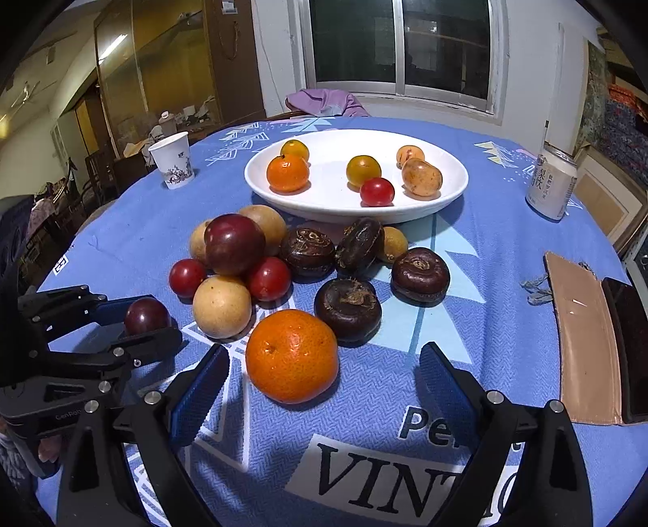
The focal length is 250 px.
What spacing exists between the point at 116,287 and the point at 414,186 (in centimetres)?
32.7

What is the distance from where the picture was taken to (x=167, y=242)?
237 mm

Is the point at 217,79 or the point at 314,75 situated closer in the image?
the point at 217,79

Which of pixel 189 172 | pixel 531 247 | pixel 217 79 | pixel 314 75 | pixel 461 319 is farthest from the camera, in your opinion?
pixel 314 75

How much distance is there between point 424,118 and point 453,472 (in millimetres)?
1457

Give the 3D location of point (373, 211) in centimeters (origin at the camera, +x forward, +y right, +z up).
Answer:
(17.6, 3.5, 4.7)

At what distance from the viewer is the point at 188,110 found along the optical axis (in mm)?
1186

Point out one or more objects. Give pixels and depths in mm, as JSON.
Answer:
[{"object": "orange mandarin", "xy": [293, 356], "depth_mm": 105}]

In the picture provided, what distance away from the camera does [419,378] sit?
12.7cm

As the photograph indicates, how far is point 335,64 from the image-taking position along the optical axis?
1089 millimetres

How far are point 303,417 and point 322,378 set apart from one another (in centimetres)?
3.3

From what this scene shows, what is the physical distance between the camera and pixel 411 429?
10.7 cm

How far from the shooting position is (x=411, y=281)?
155 mm

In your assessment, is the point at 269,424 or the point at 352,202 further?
the point at 352,202

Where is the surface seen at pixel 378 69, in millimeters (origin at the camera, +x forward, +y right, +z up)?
(1045, 303, 1186)

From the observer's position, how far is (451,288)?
0.169 m

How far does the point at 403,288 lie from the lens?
15.7 cm

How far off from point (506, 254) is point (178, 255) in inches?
12.53
